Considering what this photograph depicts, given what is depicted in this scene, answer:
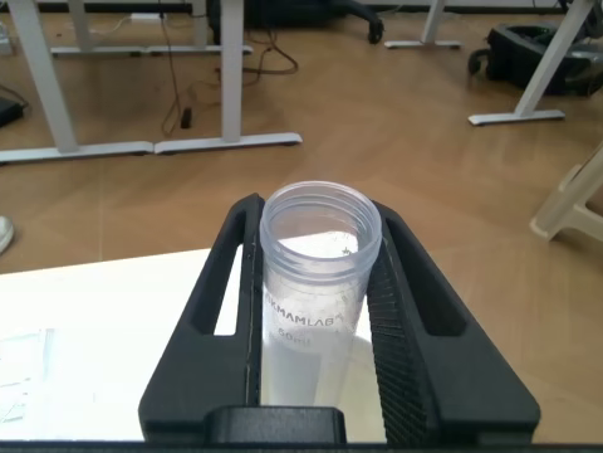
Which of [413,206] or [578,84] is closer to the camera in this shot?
[413,206]

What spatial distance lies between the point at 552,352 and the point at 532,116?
137.3cm

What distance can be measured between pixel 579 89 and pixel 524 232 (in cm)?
138.8

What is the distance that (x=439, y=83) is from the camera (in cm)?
232.0

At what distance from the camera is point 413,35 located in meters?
2.855

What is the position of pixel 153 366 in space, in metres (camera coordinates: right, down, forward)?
(-0.084, 0.079, 0.226)

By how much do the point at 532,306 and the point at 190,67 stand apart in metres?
1.877

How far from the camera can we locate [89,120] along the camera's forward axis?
165.7cm

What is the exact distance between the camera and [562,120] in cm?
216.4

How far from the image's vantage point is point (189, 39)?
238.4 centimetres

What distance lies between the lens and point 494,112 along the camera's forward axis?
214.0 cm

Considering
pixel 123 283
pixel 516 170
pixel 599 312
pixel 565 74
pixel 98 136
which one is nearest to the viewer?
pixel 123 283

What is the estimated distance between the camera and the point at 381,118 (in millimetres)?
1947

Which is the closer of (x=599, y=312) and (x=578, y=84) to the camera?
(x=599, y=312)

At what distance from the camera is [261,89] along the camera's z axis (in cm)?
201.9

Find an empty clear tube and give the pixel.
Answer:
(314, 283)

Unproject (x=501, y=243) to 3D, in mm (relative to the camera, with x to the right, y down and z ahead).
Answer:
(684, 59, 1428)

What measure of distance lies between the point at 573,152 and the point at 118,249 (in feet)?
6.515
